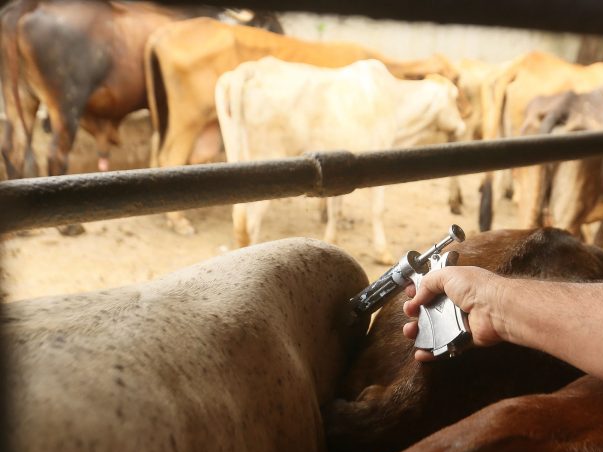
<question>What's the depth to the cow in background located at (217, 57), in meters? Return JSON.</question>
<answer>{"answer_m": 4.28}</answer>
<question>What's the depth of the white cow located at (328, 121) in this frame, in meters? Return JSON.</question>
<answer>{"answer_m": 3.90}</answer>
<question>Could you estimate how far point (238, 335) is from the camera, in meters? Return JSON.</question>
<answer>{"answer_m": 1.24}</answer>
<question>Distance of the white cow located at (328, 121) relative to the cow in background located at (217, 57), in meters? Return JSON.</question>
<answer>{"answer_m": 0.87}</answer>
